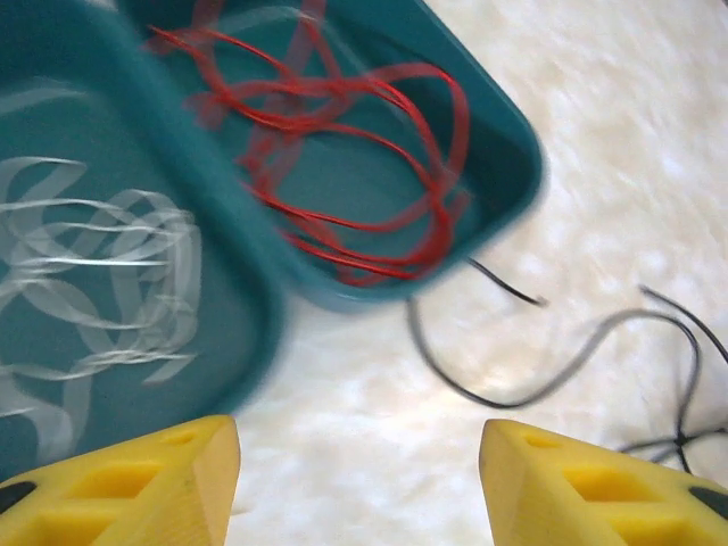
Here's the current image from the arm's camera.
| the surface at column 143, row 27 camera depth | 10.3 in |
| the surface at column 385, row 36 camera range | 11.6 in |
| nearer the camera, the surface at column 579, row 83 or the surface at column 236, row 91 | the surface at column 236, row 91 |
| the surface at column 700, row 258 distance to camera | 13.0 in |
